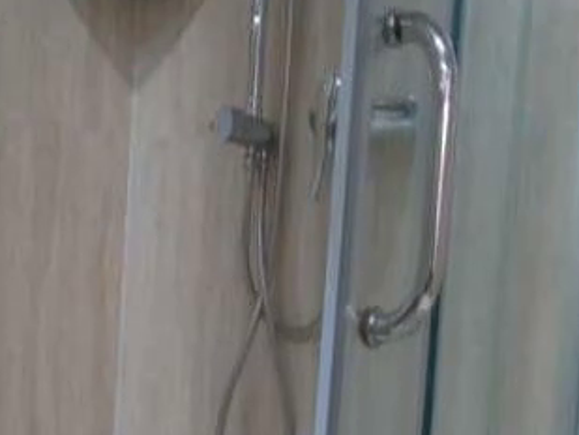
How far away from the viewer does pixel (570,150) sit?
Answer:
I'd estimate 0.664 m.
From this vantage point, how far off is pixel (360,319)?
Answer:
I'd say 0.355 m.
Pixel (386,147) and pixel (276,177): how much farther off is the second one?
Answer:
About 0.546 m.
Distance of pixel (486,411) from the lens?
Answer:
Roughly 0.709 m from the viewpoint.
Tell me how far into the scene pixel (171,413) sits, measured from the camera.
Answer:
Pixel (171,413) sits about 1.021 m away.
Is the gap between the camera and pixel (499,246) smaller than 0.5 m?
Answer:
no
